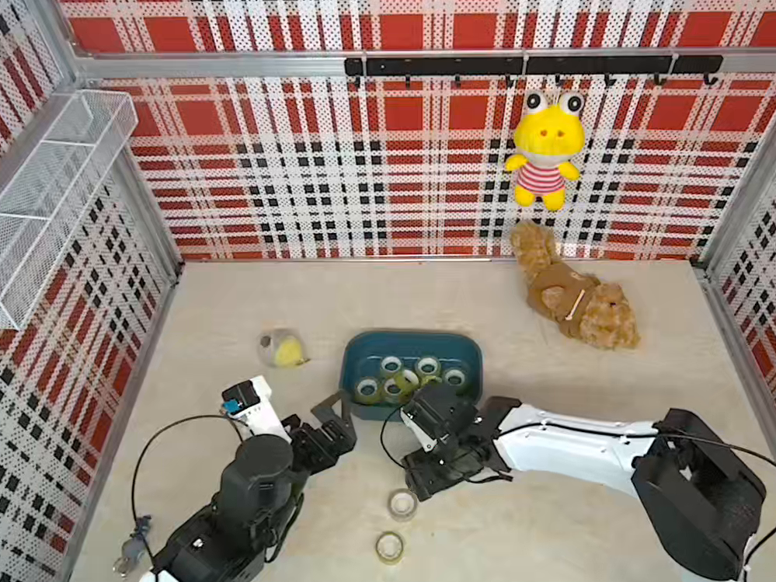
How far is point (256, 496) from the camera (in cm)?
55.7
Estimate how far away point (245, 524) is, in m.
0.56
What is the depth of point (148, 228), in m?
1.16
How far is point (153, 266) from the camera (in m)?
1.23
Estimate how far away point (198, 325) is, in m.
1.14
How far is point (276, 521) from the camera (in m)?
0.60
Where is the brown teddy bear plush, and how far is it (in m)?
(587, 309), 1.043 m
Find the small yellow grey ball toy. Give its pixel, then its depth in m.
(286, 348), 1.028 m
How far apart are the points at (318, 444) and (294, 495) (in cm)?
6.2
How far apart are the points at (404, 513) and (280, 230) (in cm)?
67.8
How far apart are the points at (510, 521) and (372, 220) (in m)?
0.68
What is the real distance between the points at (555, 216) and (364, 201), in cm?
40.9
